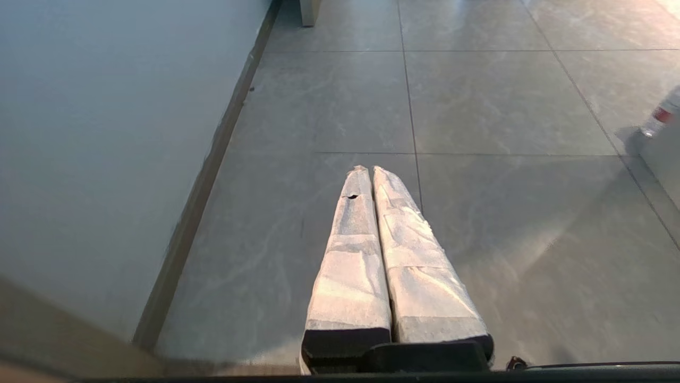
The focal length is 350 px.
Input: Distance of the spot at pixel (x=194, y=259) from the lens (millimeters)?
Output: 861 mm
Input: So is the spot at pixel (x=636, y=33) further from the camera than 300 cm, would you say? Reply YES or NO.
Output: NO
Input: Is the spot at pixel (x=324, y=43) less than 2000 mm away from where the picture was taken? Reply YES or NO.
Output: YES
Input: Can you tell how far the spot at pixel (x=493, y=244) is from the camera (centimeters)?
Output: 85.9 cm
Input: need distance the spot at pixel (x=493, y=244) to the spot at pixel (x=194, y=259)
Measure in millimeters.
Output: 740 mm
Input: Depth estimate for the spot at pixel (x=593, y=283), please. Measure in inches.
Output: 31.0 in
